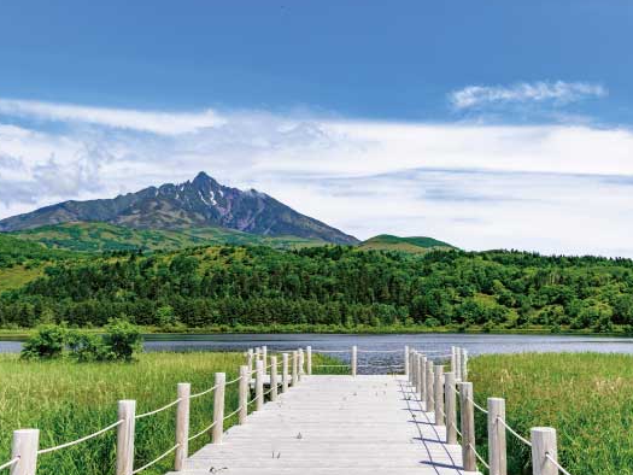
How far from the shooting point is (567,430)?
10.5 m

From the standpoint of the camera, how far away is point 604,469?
8090 millimetres

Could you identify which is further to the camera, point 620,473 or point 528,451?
point 528,451

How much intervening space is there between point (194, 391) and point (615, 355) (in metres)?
19.6

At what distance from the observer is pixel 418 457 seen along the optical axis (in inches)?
416

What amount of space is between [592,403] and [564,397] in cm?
114

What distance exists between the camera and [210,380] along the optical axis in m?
20.7

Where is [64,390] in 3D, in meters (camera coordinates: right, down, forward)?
(-5.73, 3.48, 16.64)

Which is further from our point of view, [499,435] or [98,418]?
[98,418]

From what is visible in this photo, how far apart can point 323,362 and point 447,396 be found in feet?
83.0

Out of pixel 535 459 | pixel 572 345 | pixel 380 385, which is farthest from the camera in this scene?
pixel 572 345

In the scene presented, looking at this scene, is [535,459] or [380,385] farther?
[380,385]

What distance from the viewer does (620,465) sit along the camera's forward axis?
8.11 m

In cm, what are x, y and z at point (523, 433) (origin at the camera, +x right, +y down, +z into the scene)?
(354, 335, 1212)

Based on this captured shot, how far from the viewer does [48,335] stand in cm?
3002

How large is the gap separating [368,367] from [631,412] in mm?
27200

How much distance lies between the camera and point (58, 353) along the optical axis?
100 feet

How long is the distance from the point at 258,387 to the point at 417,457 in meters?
7.32

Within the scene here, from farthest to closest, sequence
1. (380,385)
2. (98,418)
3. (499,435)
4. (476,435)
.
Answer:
(380,385), (476,435), (98,418), (499,435)

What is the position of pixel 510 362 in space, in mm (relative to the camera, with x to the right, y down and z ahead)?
(7137, 4596, 26148)

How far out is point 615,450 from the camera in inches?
341

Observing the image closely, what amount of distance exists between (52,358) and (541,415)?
22723mm

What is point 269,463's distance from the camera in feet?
33.2
